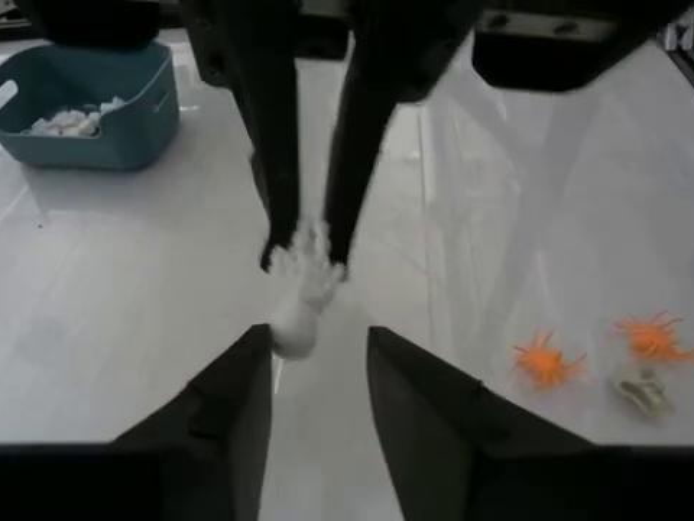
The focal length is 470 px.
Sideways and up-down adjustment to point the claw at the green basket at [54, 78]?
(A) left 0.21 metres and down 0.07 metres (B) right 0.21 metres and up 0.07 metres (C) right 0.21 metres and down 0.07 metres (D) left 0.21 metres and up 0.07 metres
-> D
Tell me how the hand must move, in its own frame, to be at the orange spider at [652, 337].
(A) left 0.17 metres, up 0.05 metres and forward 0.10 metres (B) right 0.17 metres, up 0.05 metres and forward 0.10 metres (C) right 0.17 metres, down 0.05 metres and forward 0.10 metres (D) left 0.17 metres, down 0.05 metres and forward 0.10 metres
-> C
